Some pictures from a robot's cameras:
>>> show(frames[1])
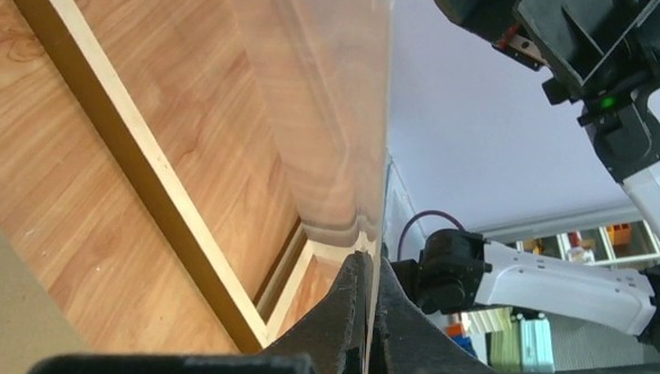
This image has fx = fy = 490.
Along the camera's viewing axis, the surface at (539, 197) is 0.874 meters out.
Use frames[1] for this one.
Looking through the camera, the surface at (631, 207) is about 0.831 meters away.
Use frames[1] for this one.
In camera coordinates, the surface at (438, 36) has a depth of 0.706 meters.
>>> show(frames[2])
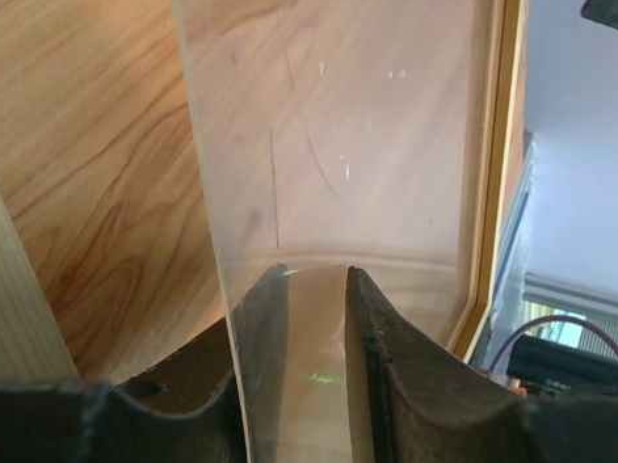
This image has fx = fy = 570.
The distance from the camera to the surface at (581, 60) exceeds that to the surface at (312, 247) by 0.330 meters.
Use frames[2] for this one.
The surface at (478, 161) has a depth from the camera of 0.372 meters.
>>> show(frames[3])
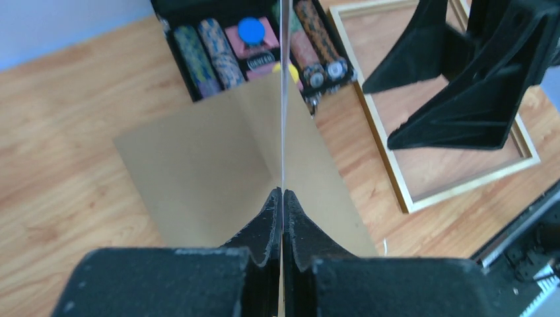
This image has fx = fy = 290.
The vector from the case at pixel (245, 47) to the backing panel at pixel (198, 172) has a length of 0.252 meters.
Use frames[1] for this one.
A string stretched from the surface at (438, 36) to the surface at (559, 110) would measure 0.235 meters.
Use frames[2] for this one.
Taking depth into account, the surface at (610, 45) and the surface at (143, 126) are 0.510 meters apart.
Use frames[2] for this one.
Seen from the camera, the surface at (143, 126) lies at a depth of 0.114 meters.
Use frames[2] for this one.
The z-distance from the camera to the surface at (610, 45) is 0.496 meters.
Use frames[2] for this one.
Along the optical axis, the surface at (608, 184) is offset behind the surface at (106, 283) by 0.519 meters.
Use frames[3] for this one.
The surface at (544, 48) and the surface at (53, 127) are 0.599 meters apart.
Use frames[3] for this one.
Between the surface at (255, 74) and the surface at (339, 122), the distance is 0.183 meters.
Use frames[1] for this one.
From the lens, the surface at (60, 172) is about 0.262 meters away.
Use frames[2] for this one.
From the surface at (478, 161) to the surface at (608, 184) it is 0.348 meters.
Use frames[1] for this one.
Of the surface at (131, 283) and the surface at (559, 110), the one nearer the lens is the surface at (131, 283).
